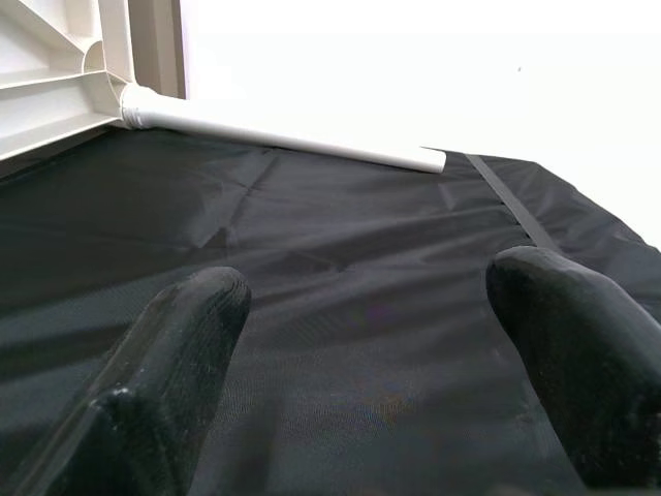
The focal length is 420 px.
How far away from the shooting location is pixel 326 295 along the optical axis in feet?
0.845

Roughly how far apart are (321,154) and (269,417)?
1.286 ft

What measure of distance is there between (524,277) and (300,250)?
0.745 feet

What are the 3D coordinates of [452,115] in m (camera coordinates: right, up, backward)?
(0.205, 0.213, -0.696)

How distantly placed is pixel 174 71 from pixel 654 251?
2.148 ft

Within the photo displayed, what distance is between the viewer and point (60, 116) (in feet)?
1.400

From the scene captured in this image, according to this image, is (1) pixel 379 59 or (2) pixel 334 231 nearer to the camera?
(2) pixel 334 231

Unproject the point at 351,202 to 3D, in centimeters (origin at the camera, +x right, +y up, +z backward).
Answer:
(2.0, 3.9, -40.1)

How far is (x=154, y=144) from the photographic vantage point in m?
0.480

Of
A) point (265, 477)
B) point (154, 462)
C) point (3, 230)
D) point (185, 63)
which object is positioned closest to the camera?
point (154, 462)

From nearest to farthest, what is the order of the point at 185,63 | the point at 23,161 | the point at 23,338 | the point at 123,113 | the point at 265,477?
the point at 265,477
the point at 23,338
the point at 23,161
the point at 123,113
the point at 185,63

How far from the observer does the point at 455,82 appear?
2.212ft

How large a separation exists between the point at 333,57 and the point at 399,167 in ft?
0.840

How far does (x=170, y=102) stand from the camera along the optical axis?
507mm

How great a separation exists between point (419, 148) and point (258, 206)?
24.2cm

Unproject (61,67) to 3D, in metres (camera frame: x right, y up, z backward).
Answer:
(-0.267, 0.174, -0.412)

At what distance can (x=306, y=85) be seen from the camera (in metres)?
0.671

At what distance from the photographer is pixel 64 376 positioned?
0.600ft

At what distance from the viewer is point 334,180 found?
44.9 centimetres

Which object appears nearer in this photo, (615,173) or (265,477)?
(265,477)

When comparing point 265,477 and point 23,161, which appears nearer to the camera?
point 265,477

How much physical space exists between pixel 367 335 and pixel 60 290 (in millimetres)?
173

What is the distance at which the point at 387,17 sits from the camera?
0.631 m
